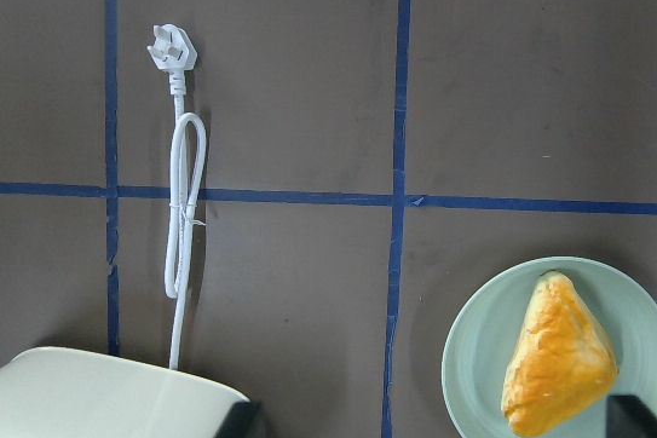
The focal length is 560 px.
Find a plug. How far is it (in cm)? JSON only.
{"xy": [173, 52], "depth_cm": 45.4}
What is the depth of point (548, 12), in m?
0.465
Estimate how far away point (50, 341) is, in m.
0.494
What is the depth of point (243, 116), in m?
0.473
